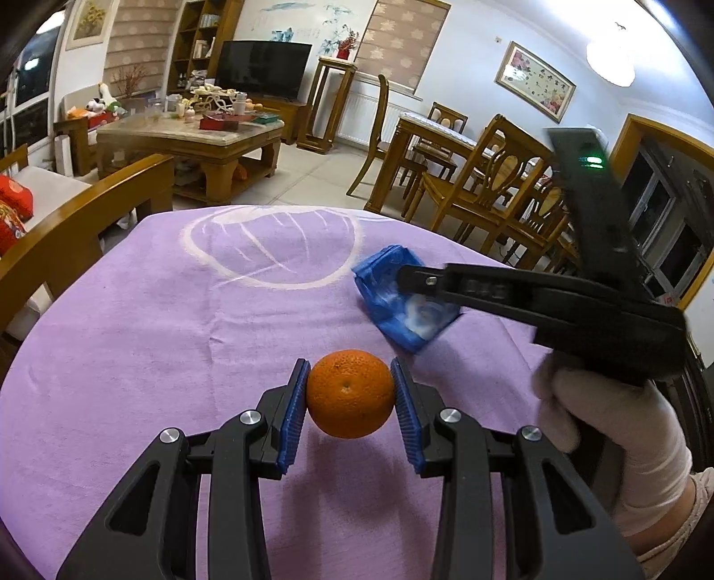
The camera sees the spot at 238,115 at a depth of 133 cm.
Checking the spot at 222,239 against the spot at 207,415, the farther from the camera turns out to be the spot at 222,239.
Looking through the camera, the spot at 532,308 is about 9 cm away.
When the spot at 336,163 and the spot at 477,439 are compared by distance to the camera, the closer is the spot at 477,439.
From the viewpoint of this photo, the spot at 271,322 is 17 cm away.
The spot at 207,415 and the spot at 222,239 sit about 14 cm from each other.
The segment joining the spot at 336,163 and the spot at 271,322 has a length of 271 cm.
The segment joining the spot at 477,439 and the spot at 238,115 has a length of 188 cm.
